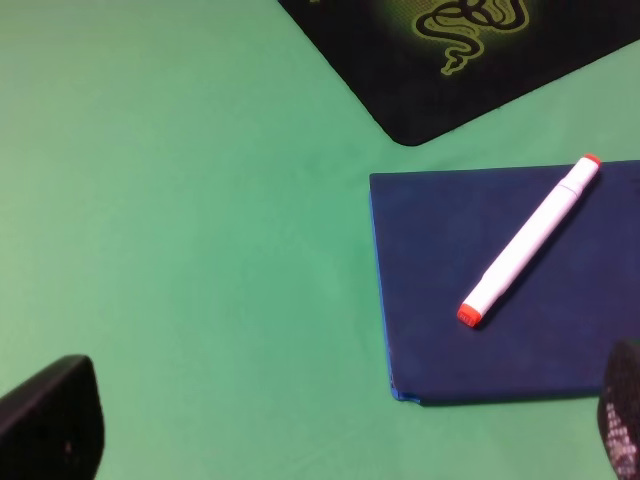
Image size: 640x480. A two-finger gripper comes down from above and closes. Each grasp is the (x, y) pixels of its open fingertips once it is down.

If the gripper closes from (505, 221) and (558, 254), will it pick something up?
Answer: Yes

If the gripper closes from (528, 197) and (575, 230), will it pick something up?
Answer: Yes

